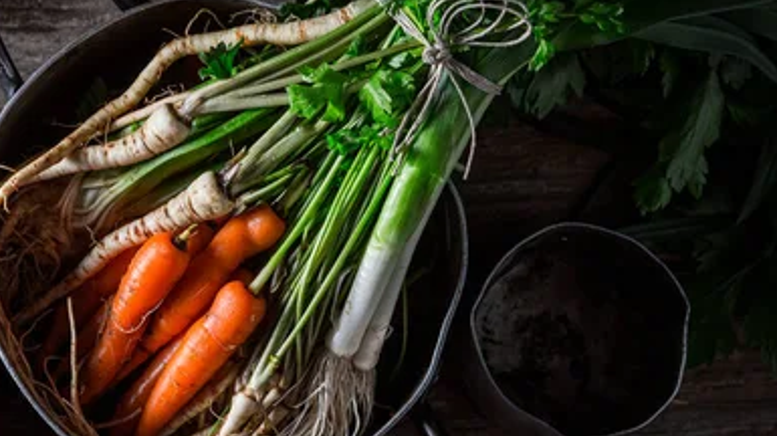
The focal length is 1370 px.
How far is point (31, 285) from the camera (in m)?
0.667
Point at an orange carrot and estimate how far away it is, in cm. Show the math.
Location: (134, 309)
Edge pixels: (83, 402), (172, 235)
Apparent span = √((172 - 83)² + (402 - 235)²) = 189 px
True span ≈ 8.7 cm
Depth = focal length × true span / apparent span = 1370 × 8.7 / 189 = 63.1 cm
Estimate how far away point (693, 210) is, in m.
0.703
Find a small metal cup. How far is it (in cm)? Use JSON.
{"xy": [580, 348], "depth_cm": 71.9}
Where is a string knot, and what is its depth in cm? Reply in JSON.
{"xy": [442, 43], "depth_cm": 57.4}
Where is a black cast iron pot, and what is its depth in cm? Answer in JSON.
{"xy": [116, 71], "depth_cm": 67.1}
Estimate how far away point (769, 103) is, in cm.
66.2
